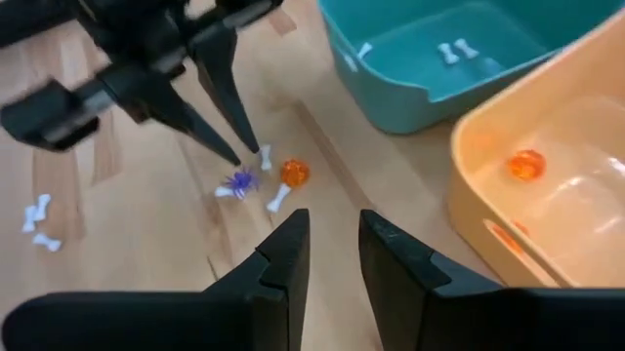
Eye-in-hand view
Q1. In image coordinates, is the pumpkin located right or left of the spider?
A1. right

Q2. Horizontally, relative to the bone, is the pumpkin left or right in the picture?
A2. right

Q3. Is the pumpkin too wide to fit in a gripper that opens to 1cm? Yes or no?
A3. yes

